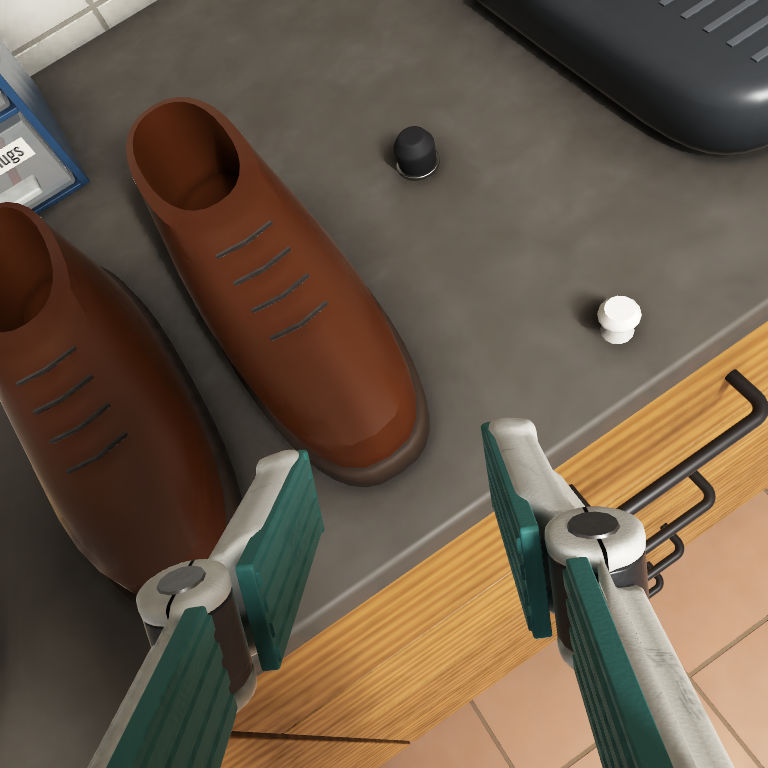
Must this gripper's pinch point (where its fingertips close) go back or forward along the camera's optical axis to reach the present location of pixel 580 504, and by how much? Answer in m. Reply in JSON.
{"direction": "back", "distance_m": 0.025}

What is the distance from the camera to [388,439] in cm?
35.3

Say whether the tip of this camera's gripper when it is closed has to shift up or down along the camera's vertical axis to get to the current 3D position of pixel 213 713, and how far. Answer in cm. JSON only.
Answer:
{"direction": "down", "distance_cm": 2.4}

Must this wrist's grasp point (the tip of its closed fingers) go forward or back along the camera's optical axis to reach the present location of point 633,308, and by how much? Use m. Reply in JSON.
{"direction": "forward", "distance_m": 0.196}

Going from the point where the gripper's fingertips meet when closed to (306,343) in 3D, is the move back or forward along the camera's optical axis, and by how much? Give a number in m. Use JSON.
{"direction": "forward", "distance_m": 0.184}

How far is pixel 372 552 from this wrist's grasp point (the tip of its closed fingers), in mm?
199

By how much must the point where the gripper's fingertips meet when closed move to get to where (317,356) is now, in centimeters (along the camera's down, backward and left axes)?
(-4.4, -18.2, 3.7)

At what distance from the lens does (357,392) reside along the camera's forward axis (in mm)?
348

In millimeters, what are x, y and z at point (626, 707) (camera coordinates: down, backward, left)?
(38, -83, -29)

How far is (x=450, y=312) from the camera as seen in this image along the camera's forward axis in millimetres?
417

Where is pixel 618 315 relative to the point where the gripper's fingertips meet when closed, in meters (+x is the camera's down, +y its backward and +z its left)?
(-0.066, -0.196, -0.119)

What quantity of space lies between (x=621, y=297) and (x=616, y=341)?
26 mm

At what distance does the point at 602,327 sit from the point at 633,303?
2.5 cm

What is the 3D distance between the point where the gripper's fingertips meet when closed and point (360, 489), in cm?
21.1

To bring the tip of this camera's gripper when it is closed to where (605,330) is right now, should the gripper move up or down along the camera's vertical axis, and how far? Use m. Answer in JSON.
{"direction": "up", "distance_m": 0.060}

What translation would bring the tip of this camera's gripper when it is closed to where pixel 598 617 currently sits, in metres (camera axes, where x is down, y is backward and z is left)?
(0.003, 0.070, -0.027)

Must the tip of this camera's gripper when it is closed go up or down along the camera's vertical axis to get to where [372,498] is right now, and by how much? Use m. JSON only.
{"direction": "down", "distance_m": 0.031}

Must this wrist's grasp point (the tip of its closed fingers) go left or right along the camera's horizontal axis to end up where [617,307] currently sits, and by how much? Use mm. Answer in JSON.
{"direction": "right", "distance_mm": 120}

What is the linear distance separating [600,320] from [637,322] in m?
0.019

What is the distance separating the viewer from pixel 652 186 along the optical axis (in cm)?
42.5
